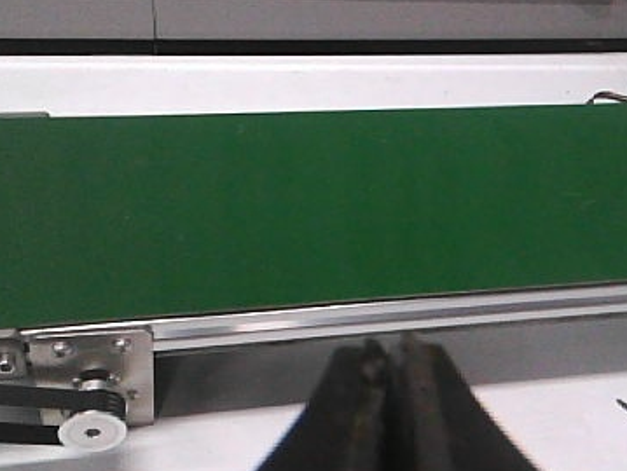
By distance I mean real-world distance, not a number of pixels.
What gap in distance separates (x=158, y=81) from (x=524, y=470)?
22.73 inches

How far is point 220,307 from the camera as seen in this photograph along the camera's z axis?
0.385 m

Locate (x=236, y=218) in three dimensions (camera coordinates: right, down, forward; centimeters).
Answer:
(-3.8, -0.8, 42.8)

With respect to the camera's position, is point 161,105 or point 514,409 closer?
point 514,409

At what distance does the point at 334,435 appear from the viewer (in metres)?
0.094

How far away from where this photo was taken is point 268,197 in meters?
0.440

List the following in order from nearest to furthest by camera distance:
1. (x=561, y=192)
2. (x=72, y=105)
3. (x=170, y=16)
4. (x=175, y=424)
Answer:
1. (x=175, y=424)
2. (x=561, y=192)
3. (x=72, y=105)
4. (x=170, y=16)

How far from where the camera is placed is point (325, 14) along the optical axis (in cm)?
65.6

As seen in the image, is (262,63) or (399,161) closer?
(399,161)

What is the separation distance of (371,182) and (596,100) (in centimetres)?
28.2

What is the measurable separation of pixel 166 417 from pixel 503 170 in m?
0.218

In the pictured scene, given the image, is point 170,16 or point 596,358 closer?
point 596,358

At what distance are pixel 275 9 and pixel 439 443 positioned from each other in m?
0.592

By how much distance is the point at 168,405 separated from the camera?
0.429m

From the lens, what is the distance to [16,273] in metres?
0.394

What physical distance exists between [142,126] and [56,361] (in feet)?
0.491

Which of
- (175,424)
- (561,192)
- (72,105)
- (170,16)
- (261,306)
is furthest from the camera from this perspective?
(170,16)

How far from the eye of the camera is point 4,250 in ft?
1.325

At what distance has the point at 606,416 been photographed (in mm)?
436

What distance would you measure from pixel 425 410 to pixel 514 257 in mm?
330

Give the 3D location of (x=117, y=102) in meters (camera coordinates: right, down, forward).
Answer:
(-0.135, -0.093, 0.608)

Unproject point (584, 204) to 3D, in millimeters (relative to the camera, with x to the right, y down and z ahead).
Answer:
(145, -16, 449)

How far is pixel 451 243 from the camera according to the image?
1.386 ft
